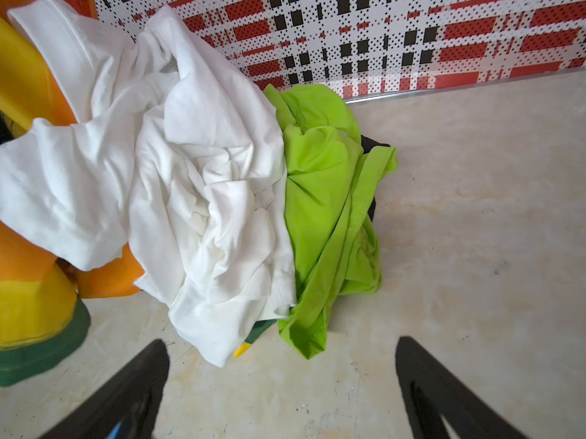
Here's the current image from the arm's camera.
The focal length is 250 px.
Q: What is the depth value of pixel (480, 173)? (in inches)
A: 13.7 inches
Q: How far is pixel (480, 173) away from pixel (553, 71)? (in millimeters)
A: 267 millimeters
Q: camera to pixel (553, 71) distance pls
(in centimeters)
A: 43.0 centimeters
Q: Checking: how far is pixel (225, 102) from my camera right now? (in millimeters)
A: 220 millimeters
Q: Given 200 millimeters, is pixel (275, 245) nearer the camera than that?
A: nope
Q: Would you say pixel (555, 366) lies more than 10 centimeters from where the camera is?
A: yep
